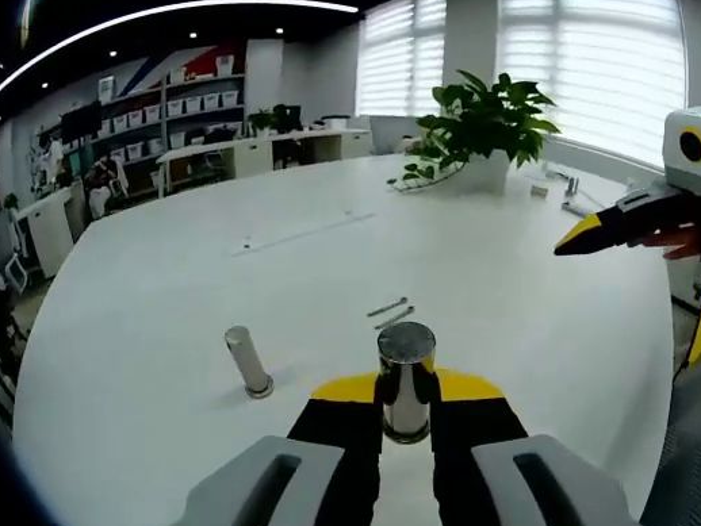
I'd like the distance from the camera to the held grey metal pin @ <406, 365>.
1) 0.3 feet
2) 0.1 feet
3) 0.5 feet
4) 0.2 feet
1)
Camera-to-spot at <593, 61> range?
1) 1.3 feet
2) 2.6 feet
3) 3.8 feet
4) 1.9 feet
3)
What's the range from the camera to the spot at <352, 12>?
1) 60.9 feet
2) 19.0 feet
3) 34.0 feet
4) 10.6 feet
4)
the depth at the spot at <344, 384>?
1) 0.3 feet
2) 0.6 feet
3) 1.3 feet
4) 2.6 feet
1)
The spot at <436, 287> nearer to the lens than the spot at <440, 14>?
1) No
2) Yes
2)
